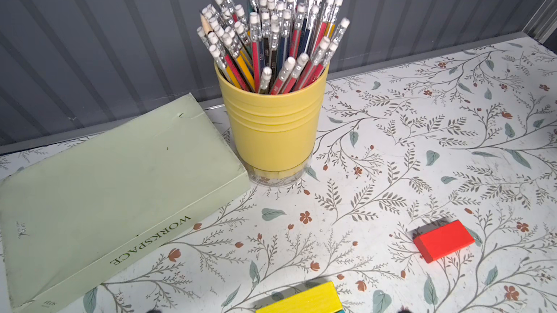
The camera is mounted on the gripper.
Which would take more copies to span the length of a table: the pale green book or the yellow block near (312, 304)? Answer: the yellow block
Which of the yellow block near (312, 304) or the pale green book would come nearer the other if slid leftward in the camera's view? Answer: the yellow block
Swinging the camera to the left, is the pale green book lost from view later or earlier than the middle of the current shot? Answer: later
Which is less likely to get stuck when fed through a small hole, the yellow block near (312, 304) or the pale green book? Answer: the yellow block
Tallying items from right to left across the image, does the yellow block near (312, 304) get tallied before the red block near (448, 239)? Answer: no
